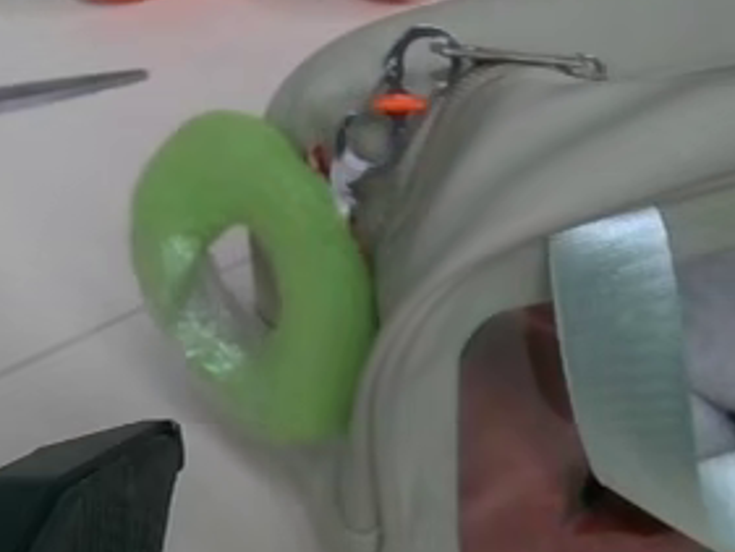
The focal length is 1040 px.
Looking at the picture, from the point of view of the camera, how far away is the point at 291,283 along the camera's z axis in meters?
0.214

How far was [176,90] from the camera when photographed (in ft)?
1.552

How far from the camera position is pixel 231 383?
235 millimetres

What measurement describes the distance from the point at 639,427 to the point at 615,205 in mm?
53

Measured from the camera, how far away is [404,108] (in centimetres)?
21.8

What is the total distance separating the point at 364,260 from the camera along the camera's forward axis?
0.711ft

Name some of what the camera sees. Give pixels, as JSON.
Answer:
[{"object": "green plush keychain", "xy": [255, 278]}]

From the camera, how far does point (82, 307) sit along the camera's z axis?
0.373 m

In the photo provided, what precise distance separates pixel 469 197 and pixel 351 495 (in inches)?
2.90

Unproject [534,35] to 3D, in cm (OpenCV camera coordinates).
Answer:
(3.8, -5.4, 23.7)

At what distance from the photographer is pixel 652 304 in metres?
0.200

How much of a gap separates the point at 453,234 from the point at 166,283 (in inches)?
2.87

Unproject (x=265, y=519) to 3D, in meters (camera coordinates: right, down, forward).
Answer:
(-0.030, 0.073, 0.307)

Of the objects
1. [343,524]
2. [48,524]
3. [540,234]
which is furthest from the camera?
[343,524]

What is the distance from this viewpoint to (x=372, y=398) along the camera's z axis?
0.205m

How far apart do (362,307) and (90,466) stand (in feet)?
0.434

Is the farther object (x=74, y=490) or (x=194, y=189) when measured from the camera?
(x=194, y=189)

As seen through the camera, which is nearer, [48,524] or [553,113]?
[48,524]
